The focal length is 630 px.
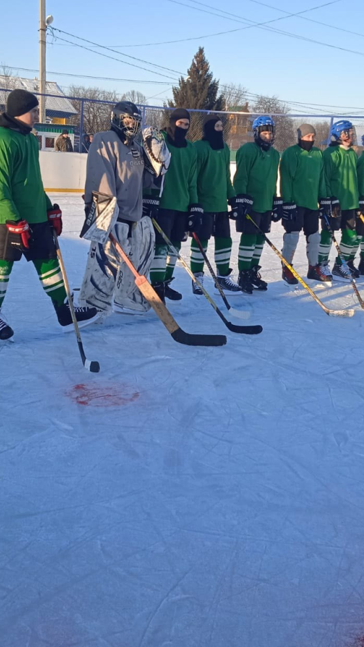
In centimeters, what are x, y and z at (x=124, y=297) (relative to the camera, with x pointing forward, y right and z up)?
(434, -39, 18)

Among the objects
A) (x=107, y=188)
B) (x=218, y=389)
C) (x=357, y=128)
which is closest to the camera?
(x=218, y=389)

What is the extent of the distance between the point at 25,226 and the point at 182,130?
5.58 feet

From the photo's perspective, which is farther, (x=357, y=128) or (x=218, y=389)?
(x=357, y=128)

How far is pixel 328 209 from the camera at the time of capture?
18.8ft

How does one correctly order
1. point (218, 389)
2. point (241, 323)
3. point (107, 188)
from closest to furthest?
point (218, 389) < point (107, 188) < point (241, 323)

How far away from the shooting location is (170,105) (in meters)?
36.7

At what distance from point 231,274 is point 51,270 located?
9.79 feet

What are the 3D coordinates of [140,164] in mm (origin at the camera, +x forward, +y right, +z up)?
(3898, -260, 1002)

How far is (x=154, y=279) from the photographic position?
454cm

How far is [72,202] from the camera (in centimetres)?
1138

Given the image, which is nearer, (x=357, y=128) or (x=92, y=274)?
(x=92, y=274)

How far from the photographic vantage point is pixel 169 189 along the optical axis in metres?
4.51

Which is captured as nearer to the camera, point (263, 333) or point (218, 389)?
point (218, 389)

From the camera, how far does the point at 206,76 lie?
3666 cm

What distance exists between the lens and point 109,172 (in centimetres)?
374

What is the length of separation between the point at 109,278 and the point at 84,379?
0.96 meters

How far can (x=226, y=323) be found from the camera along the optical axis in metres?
4.07

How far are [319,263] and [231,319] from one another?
80.7 inches

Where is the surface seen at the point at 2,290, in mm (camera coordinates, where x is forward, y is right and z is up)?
(3500, -994, 184)

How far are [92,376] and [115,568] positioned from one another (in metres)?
1.52

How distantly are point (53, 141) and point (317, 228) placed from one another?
14.4 m

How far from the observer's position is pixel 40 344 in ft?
12.0
